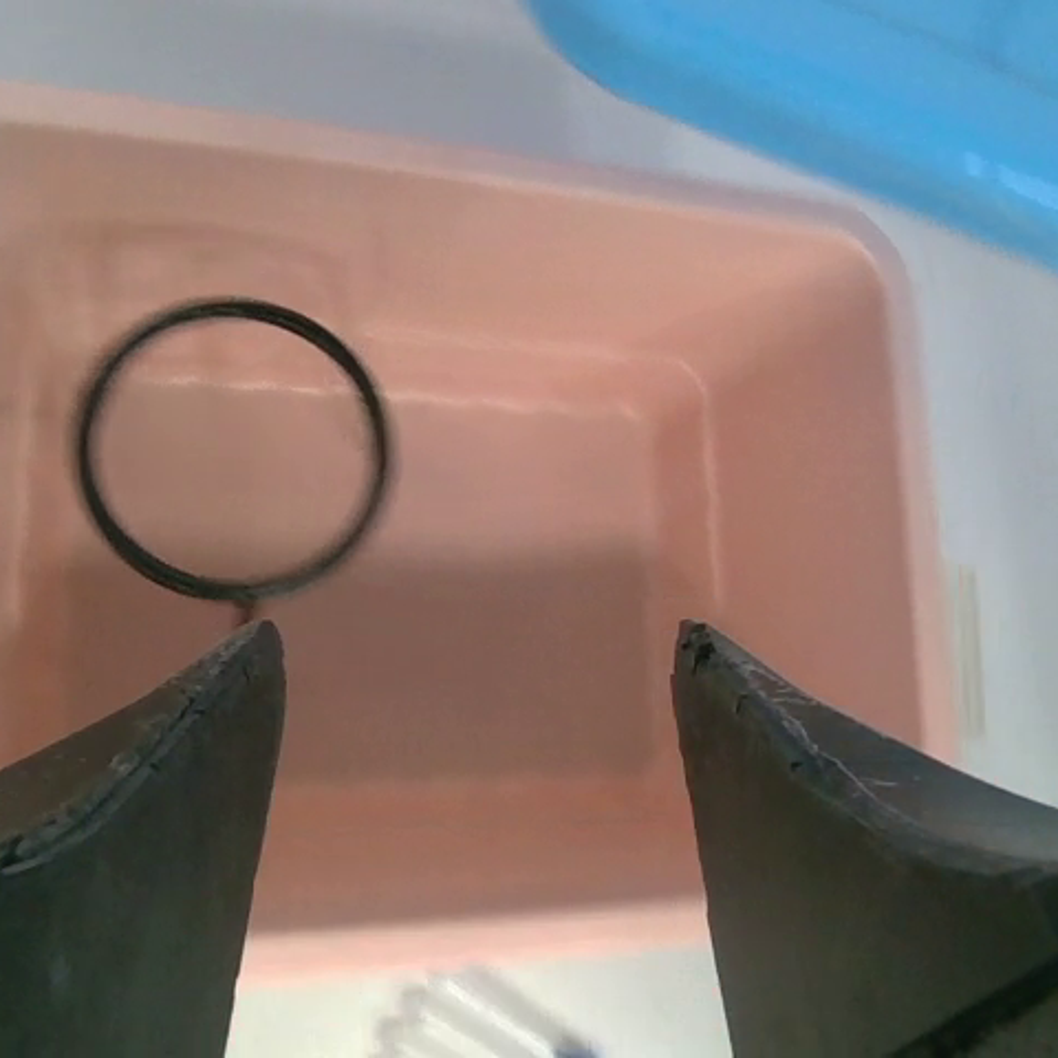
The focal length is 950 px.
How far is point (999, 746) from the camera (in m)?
0.448
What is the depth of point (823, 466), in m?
0.318
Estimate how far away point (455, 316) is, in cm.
33.8
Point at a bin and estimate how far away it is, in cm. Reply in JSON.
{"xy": [783, 444], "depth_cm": 33.9}
